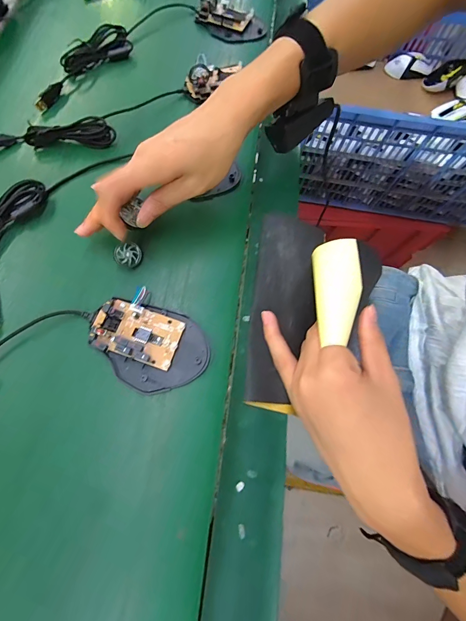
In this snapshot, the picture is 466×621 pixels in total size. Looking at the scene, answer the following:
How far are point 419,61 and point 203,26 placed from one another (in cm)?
64.8

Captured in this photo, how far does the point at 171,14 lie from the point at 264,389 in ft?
1.766

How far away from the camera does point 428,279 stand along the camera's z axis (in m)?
0.452

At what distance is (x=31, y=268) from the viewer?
0.980ft

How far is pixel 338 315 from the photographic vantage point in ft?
0.850

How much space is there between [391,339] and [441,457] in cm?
13.2

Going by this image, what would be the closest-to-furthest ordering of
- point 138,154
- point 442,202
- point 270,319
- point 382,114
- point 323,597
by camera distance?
point 138,154 < point 270,319 < point 382,114 < point 442,202 < point 323,597

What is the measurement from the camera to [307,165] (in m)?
0.745

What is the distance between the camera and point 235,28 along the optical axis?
409 mm

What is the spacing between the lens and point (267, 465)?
10.50 inches

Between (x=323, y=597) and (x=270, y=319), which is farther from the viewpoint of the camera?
(x=323, y=597)

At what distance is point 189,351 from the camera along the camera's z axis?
0.933 ft

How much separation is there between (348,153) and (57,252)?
666 mm

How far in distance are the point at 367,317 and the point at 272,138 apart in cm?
19.9

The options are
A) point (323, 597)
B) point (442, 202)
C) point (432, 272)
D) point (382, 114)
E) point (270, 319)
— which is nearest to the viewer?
point (270, 319)

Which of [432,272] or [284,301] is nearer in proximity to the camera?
[284,301]

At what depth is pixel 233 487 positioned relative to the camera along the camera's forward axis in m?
0.259

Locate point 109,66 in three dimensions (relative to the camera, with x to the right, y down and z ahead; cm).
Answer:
(-17.2, -34.1, 38.6)

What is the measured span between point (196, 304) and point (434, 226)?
33.78 inches

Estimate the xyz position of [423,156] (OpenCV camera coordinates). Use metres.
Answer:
(0.417, -0.343, 0.674)

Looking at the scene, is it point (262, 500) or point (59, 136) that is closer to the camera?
point (262, 500)

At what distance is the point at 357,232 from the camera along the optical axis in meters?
0.870

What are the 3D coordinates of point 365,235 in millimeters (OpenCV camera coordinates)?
(372, -218, 882)
